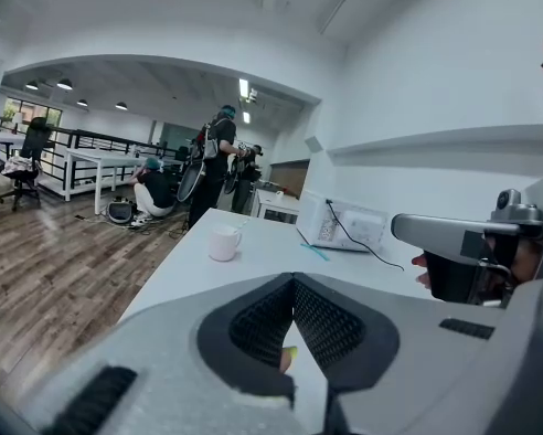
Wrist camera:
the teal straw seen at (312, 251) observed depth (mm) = 762
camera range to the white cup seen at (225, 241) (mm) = 501
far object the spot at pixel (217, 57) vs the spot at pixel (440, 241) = spot at pixel (217, 57)
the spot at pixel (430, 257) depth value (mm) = 117
